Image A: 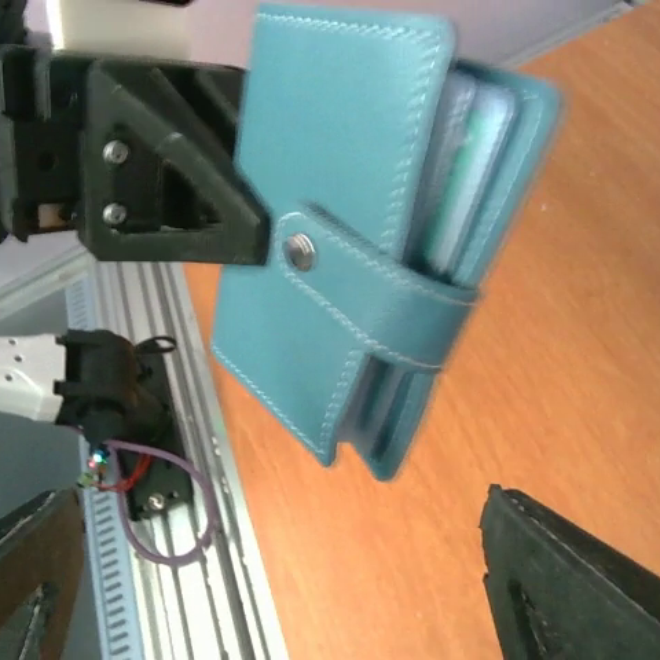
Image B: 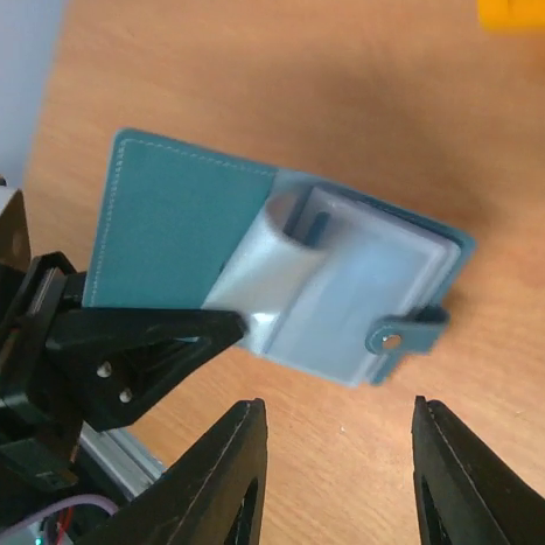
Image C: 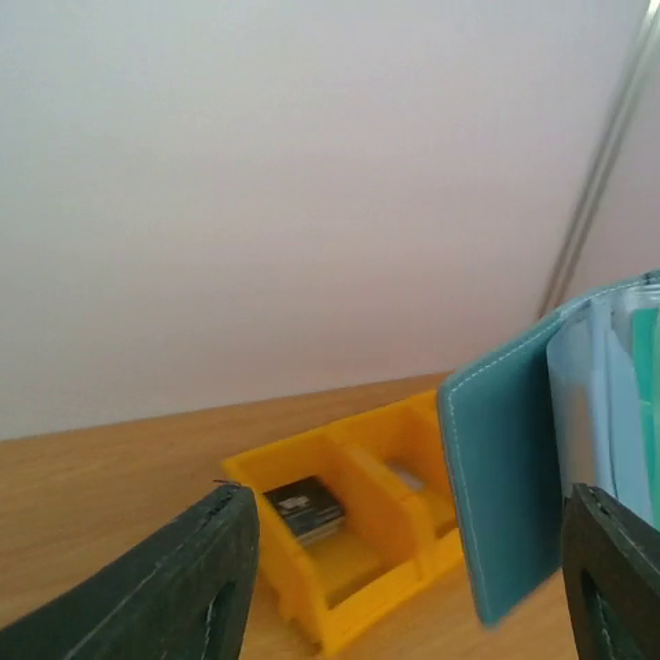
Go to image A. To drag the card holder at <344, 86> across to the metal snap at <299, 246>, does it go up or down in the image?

down

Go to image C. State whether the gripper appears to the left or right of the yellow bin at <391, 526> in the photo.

right

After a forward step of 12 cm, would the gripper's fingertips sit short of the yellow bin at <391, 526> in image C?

Yep

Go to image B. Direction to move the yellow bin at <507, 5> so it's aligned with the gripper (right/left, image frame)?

left

